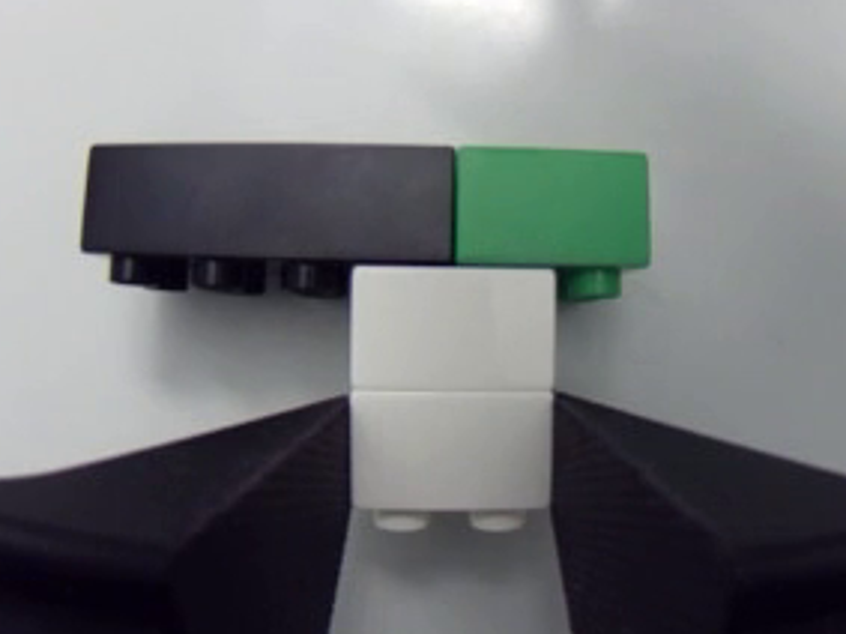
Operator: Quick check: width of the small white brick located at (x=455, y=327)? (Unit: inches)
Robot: 0.8in
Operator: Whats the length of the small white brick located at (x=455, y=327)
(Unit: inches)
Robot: 1.3in
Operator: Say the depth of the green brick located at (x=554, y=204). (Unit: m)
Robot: 0.108m
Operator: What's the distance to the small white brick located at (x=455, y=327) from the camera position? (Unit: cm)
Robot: 10.5cm
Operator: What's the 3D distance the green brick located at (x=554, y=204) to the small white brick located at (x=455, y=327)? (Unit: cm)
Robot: 2.5cm
